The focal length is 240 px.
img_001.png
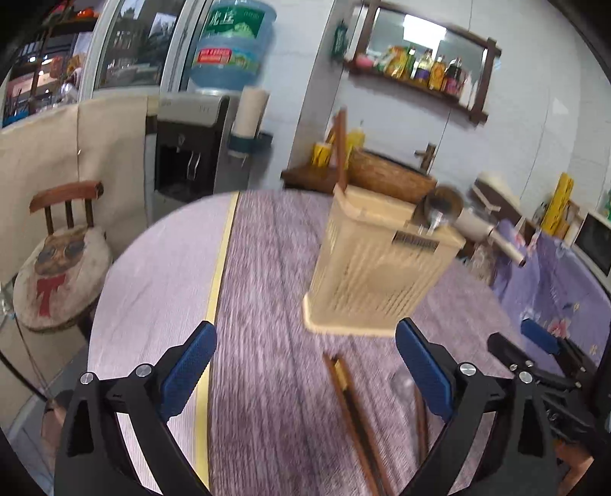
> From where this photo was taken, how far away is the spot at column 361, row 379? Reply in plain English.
22.4 centimeters or so.
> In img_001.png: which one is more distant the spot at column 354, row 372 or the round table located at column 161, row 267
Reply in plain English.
The round table located at column 161, row 267 is further away.
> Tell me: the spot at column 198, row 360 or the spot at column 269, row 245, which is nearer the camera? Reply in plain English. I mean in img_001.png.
The spot at column 198, row 360.
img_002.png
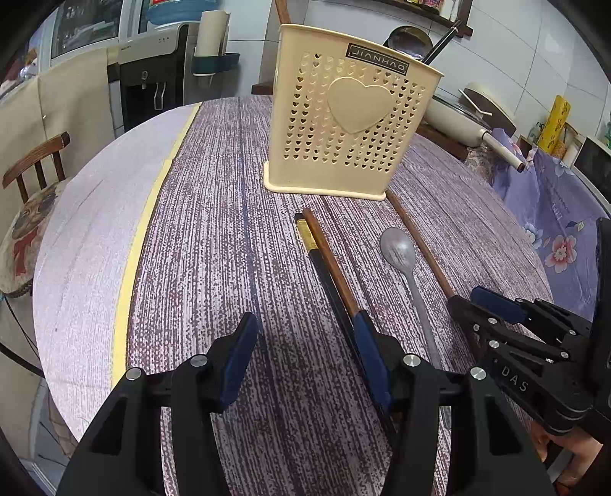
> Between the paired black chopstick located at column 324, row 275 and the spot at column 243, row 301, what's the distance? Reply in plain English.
Approximately 5.8 centimeters.
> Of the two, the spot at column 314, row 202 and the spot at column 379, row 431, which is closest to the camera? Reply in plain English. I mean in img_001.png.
That's the spot at column 379, row 431.
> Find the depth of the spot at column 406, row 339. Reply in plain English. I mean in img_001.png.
9.5 centimeters, roughly.
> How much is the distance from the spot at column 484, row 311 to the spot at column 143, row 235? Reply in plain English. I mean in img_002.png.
Around 26.2 centimeters.
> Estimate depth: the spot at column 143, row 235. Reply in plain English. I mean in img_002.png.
Roughly 15.4 centimeters.
